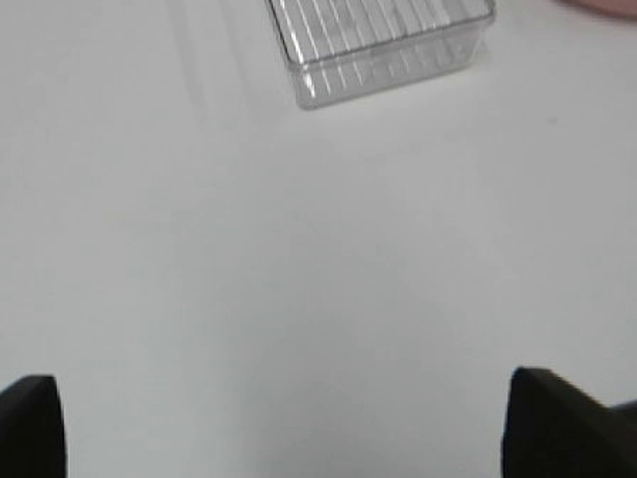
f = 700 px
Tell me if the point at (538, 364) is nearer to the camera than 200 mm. no
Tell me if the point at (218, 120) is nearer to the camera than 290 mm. no
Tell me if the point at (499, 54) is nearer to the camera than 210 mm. no
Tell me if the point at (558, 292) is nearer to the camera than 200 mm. no
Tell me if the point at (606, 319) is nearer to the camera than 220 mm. no
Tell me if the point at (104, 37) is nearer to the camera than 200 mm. no
